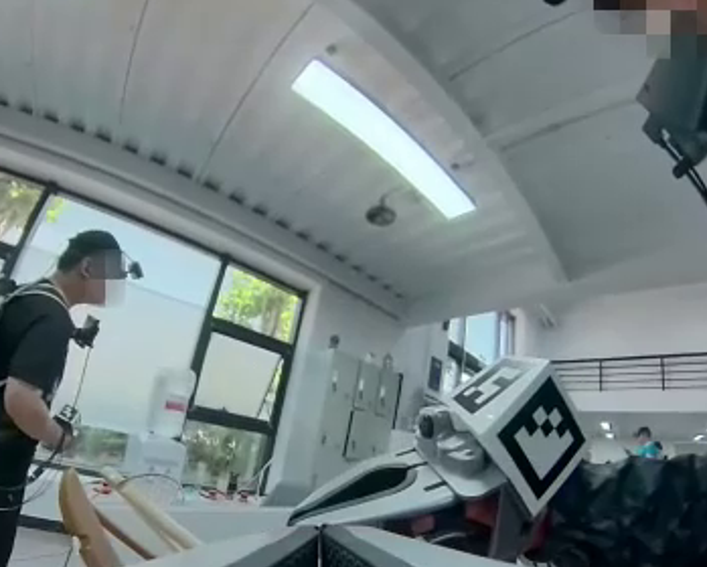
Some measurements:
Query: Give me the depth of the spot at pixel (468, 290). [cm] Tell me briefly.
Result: The spot at pixel (468, 290) has a depth from the camera of 336.2 centimeters.
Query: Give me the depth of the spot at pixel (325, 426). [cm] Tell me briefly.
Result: The spot at pixel (325, 426) has a depth from the camera of 240.0 centimeters.
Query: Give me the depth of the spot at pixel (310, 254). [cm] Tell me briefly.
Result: The spot at pixel (310, 254) has a depth from the camera of 323.6 centimeters.
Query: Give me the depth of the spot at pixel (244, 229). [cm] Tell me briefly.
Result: The spot at pixel (244, 229) has a depth from the camera of 280.7 centimeters.
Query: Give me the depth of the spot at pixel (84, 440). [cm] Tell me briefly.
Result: The spot at pixel (84, 440) has a depth from the camera of 179.6 centimeters.
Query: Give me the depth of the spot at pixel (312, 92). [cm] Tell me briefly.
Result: The spot at pixel (312, 92) has a depth from the camera of 143.0 centimeters.
